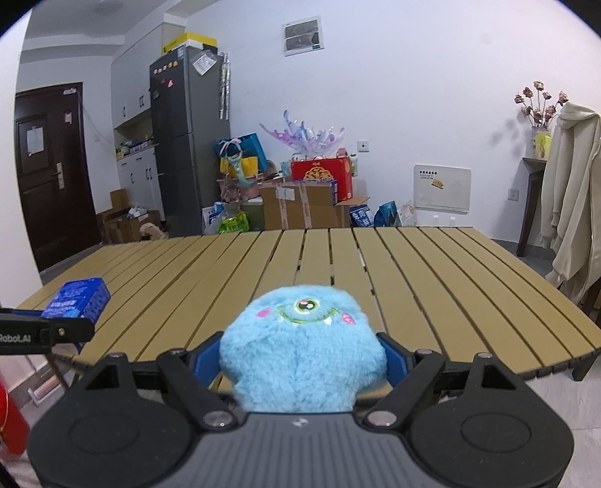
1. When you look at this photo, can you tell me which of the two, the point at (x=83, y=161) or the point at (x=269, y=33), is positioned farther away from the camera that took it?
The point at (x=83, y=161)
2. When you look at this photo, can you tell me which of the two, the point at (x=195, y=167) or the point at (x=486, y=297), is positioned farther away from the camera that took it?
The point at (x=195, y=167)
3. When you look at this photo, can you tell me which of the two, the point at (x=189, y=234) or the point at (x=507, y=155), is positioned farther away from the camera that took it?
The point at (x=189, y=234)
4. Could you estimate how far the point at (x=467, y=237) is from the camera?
~0.60m
